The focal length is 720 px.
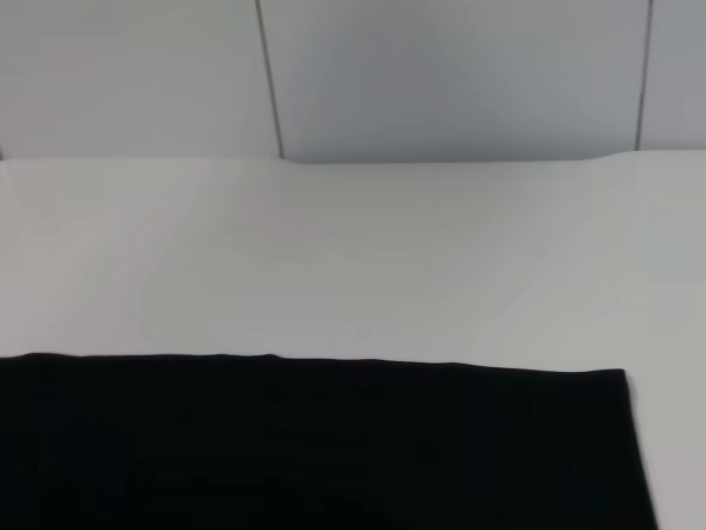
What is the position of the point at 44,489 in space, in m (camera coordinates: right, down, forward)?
(-0.176, 0.128, 0.414)

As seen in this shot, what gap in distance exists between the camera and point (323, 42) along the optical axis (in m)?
0.768

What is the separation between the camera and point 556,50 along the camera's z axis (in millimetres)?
732

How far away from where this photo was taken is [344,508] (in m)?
0.382

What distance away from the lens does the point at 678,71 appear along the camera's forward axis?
2.387 ft

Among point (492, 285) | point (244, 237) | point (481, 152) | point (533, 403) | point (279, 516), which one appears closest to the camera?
point (279, 516)

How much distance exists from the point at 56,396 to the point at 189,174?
39.8 centimetres

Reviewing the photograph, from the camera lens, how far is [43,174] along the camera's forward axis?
878 millimetres

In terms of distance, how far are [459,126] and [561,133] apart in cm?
10.8

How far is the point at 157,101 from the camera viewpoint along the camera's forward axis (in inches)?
33.23

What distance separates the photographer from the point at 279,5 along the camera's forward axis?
755 mm

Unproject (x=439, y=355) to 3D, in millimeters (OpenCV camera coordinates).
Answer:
(59, 62, 493)

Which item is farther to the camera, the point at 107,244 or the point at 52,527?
the point at 107,244

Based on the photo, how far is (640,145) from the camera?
0.774 m

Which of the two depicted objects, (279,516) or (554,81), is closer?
(279,516)

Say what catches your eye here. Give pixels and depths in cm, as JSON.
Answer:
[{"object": "pale panelled wall", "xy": [437, 64], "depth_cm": 75.8}, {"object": "shirt", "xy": [295, 455], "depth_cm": 41.9}]

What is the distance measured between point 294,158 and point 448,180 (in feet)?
0.641

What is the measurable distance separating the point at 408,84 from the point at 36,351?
18.01 inches
